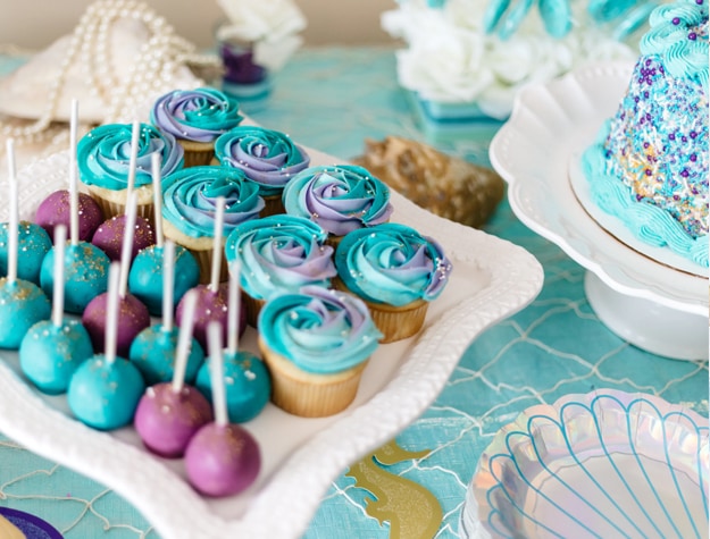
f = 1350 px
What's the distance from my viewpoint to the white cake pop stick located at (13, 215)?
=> Roughly 29.0 inches from the viewpoint.
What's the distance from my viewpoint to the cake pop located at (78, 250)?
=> Roughly 30.6 inches from the viewpoint.
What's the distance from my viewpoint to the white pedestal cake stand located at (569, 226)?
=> Roughly 34.7 inches from the viewpoint.
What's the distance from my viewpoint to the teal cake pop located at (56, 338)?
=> Roughly 28.5 inches from the viewpoint.
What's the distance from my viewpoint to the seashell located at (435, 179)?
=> Roughly 39.9 inches from the viewpoint.
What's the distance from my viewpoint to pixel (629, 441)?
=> Roughly 32.7 inches from the viewpoint.
